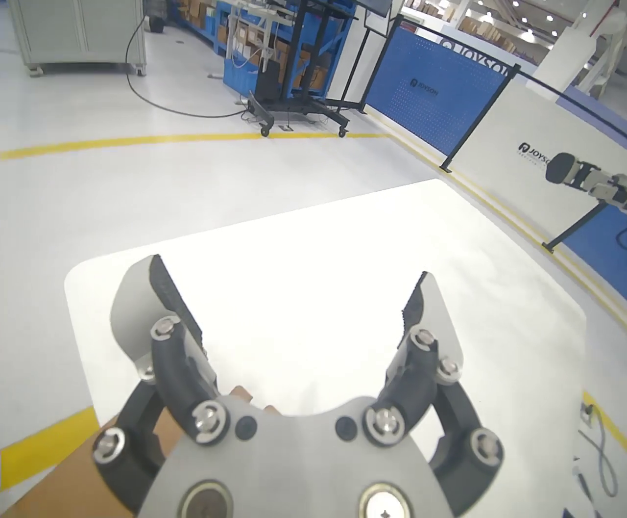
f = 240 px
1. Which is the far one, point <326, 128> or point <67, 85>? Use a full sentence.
Given point <326, 128> and point <67, 85>, the farther one from the lens is point <326, 128>.
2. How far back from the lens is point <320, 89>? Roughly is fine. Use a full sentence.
Looking through the camera, point <320, 89> is about 2.8 m away.
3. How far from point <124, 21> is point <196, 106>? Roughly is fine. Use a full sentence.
A string stretched from point <196, 106> to point <124, 21> would measure 0.9 m.
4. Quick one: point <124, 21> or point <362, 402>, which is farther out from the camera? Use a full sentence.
Comparing how far point <362, 402> and point <124, 21> are from the camera, the farther is point <124, 21>.
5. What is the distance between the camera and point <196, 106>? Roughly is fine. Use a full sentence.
The distance between the camera and point <196, 106> comes out to 2.0 m.
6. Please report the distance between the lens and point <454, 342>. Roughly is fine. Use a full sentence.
Point <454, 342> is at a depth of 0.1 m.
